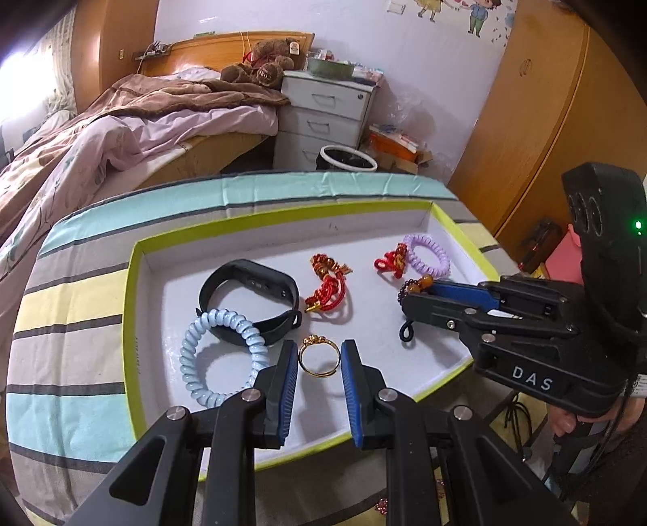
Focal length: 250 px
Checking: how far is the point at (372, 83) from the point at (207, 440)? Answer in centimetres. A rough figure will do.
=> 125 cm
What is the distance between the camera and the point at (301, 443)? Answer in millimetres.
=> 113 mm
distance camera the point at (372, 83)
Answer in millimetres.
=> 829 mm
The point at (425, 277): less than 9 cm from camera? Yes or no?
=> No
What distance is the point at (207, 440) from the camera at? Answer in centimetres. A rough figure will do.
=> 6 cm
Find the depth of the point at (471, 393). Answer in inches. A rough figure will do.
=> 6 in
